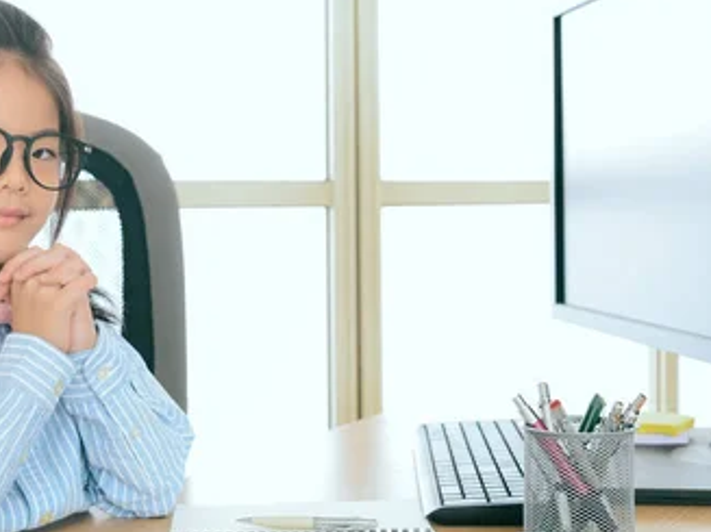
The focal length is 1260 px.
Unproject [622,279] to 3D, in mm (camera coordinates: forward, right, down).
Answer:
(1416, 295, 14)

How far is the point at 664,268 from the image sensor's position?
1.29m

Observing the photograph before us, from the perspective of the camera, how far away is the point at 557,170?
1640 millimetres

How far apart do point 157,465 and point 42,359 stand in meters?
0.17

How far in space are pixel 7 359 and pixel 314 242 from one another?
4.65 ft

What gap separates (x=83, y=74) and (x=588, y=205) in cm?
94

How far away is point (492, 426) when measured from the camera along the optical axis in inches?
58.0

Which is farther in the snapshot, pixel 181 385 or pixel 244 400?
pixel 244 400

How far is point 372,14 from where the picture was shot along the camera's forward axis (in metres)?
2.41

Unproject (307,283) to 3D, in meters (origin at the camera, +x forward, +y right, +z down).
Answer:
(2.44, -0.09, 0.03)

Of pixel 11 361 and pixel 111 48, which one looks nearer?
pixel 11 361

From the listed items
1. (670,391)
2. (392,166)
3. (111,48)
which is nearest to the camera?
(111,48)

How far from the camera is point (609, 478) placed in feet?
3.23

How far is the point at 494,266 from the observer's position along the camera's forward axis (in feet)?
9.13

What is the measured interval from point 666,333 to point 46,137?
0.64m

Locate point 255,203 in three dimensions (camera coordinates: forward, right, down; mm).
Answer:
(2294, -183, -115)

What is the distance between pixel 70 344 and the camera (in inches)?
43.8

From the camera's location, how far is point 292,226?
240cm

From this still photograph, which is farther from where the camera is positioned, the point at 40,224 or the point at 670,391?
the point at 670,391

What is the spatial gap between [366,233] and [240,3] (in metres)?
0.50

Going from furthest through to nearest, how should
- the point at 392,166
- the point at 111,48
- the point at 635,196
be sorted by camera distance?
the point at 392,166
the point at 111,48
the point at 635,196

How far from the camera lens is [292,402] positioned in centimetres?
244

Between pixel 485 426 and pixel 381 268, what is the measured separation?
3.43 feet
